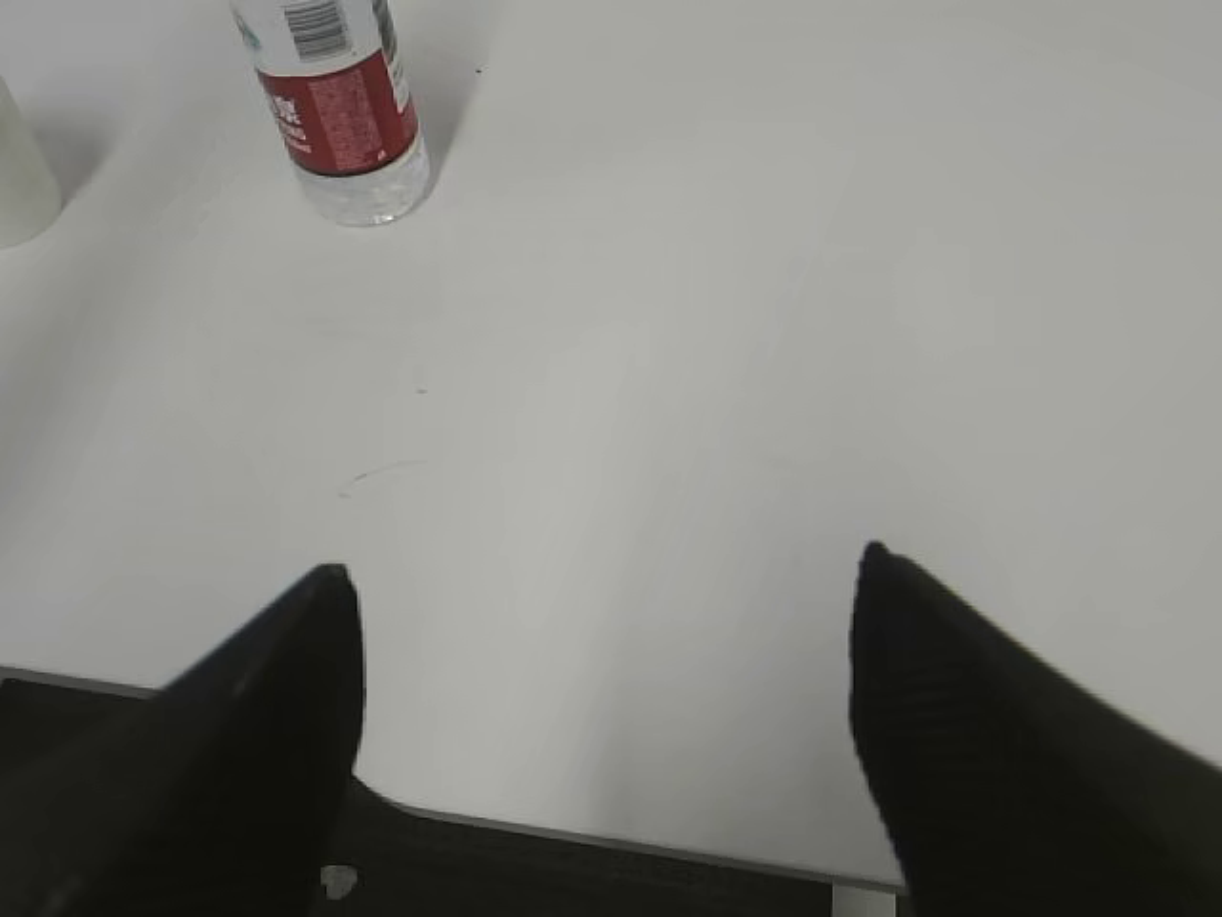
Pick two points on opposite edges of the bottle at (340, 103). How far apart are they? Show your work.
Real size ≈ 5.9 cm
Edges: (274, 121), (407, 85)
Size in pixels = √((407 - 274)² + (121 - 85)²) = 138 px
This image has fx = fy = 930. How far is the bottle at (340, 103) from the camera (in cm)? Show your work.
Distance = focal length · real size / size in pixels = 930 · 5.9 / 138 = 39.8 cm
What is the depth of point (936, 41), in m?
0.53
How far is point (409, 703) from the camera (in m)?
0.32
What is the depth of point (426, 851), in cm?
29.5
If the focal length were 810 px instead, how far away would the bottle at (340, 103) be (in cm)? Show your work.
Distance = focal length · real size / size in pixels = 810 · 5.9 / 138 = 34.6 cm
